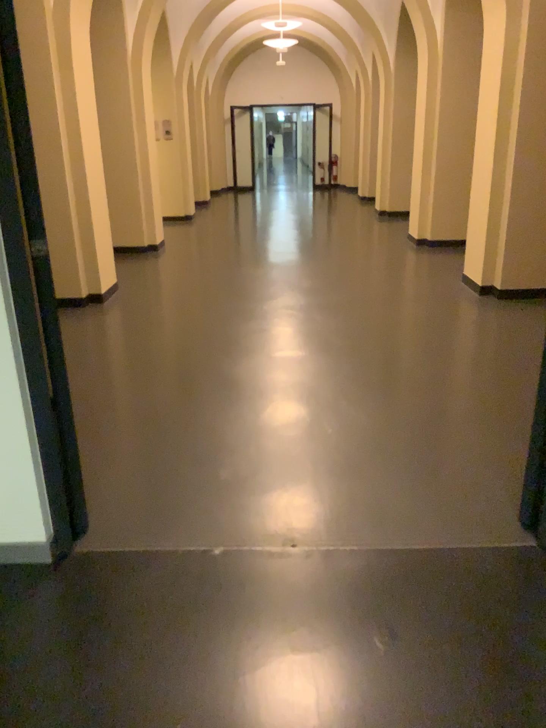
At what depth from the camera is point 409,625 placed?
1847 mm

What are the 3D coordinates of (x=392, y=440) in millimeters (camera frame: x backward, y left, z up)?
(-2990, -593, -417)

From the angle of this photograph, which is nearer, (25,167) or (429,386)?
(25,167)

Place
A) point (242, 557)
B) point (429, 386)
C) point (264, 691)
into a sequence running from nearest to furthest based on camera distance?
point (264, 691) → point (242, 557) → point (429, 386)

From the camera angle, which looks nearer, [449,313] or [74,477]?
[74,477]

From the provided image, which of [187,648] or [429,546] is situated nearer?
[187,648]

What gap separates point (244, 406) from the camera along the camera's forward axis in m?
3.43

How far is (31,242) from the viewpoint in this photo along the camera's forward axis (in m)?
1.91

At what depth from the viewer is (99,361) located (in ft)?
13.6

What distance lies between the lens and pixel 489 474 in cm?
266

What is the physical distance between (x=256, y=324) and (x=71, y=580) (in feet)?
9.74

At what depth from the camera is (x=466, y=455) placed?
283 centimetres

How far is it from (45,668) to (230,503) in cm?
96

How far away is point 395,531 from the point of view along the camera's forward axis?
2.30 metres

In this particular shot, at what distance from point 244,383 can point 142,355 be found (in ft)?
2.96

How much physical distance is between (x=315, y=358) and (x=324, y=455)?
1303 millimetres

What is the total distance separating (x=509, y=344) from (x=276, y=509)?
8.23ft

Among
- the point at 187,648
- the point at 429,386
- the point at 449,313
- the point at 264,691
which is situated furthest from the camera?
the point at 449,313

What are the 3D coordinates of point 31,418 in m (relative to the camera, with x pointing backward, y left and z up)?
(-1.99, 0.79, -0.20)

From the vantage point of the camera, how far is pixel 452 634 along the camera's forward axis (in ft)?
5.94

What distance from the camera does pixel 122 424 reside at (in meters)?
3.27

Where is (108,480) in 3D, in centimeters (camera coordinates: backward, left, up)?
(-270, 73, -55)

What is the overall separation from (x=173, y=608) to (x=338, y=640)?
53 centimetres
